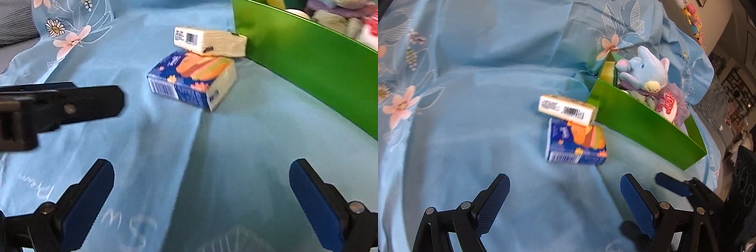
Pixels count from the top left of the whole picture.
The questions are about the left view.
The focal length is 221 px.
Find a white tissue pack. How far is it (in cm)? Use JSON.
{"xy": [211, 40], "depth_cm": 19.9}
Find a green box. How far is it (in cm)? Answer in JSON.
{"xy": [347, 83], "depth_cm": 14.4}
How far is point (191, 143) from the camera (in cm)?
17.0
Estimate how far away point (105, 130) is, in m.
0.196
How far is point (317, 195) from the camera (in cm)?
7.8
